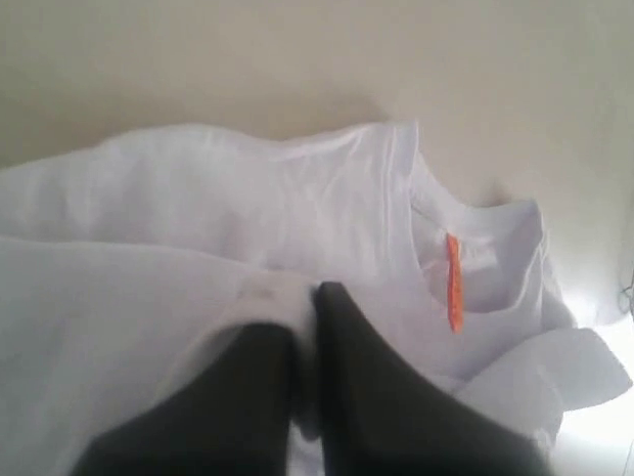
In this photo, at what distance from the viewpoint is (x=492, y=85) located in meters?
0.31

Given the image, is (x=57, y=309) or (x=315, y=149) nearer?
(x=57, y=309)

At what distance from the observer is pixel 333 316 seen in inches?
4.17

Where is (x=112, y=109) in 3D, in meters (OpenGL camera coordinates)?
(-0.063, 0.040, -0.155)

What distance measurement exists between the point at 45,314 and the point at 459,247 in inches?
8.81

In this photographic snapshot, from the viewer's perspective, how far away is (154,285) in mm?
165

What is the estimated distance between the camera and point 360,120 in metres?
0.23

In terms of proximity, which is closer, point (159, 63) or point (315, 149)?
point (159, 63)

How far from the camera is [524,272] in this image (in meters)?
0.36

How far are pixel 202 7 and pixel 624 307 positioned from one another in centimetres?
64.4

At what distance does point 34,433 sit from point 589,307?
53.1cm

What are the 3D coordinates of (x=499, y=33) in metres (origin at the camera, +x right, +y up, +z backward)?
(0.111, 0.125, -0.304)

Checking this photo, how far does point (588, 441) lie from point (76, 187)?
687mm

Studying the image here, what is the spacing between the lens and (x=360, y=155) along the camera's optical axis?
22.4cm

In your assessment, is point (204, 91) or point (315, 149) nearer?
point (204, 91)

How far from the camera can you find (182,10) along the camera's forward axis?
16.3 cm

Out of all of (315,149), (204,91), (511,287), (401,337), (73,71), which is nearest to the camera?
(73,71)

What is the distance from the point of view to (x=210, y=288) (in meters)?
0.18

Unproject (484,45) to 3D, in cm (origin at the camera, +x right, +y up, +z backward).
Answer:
(9.9, 11.3, -29.4)

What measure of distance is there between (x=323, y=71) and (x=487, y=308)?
20.6 centimetres

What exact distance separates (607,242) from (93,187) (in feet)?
1.78

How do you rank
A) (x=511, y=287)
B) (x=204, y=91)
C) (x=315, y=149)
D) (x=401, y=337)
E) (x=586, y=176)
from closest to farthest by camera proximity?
(x=204, y=91) → (x=315, y=149) → (x=401, y=337) → (x=511, y=287) → (x=586, y=176)

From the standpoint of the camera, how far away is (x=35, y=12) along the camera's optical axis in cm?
13.6
